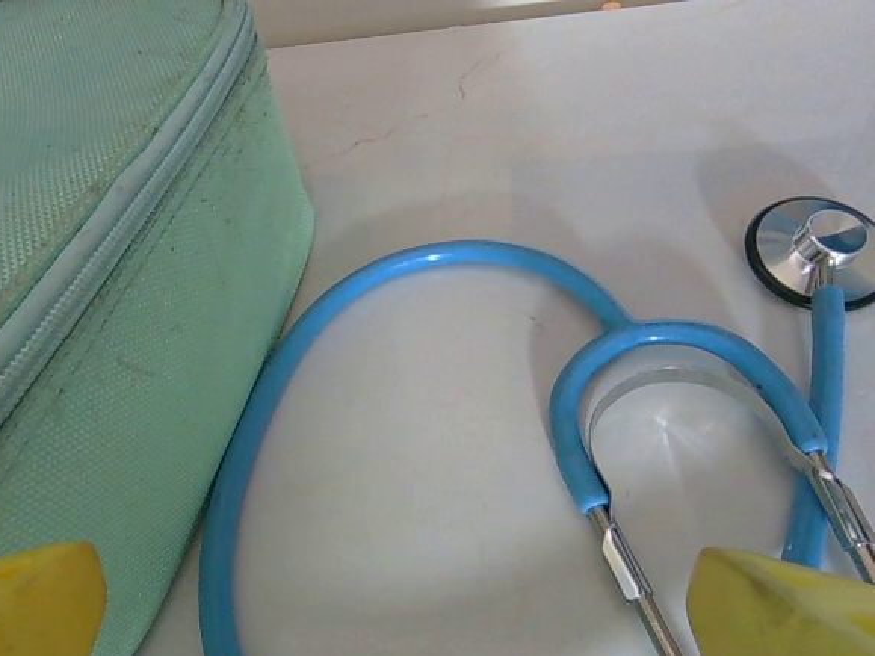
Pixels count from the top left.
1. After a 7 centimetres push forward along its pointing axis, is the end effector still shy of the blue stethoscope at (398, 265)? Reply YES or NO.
YES.
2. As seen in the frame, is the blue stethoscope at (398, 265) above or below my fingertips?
Above.
